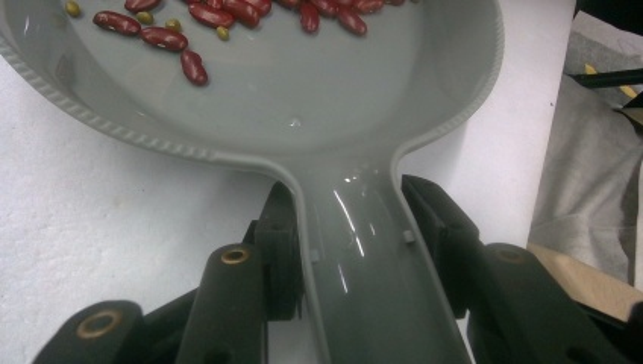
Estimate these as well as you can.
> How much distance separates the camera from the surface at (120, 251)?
Roughly 3.9 in from the viewpoint.
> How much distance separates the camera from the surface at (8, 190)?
Roughly 3.9 in from the viewpoint.
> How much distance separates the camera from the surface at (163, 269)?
Roughly 4.0 in from the viewpoint.
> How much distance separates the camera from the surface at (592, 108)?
Roughly 12.9 in from the viewpoint.
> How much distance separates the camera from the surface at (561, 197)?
Roughly 11.0 in from the viewpoint.
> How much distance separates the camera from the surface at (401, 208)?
Roughly 3.1 in from the viewpoint.
